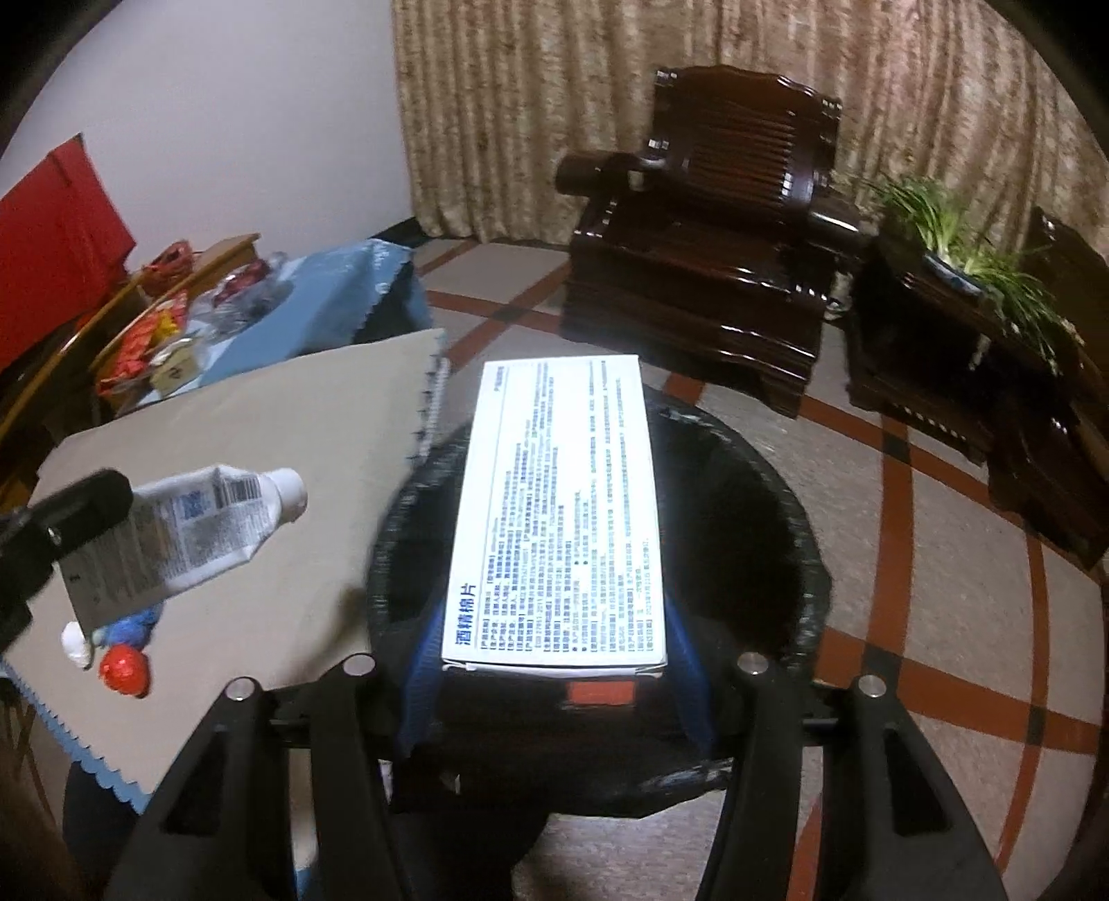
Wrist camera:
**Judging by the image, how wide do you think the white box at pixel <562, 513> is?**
Approximately 5.3 centimetres.

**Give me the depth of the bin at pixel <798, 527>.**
Its depth is about 27.7 centimetres.

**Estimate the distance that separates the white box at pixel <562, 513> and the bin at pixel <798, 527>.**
Around 24.6 centimetres.

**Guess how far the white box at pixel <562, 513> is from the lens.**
The white box at pixel <562, 513> sits about 11.0 centimetres away.

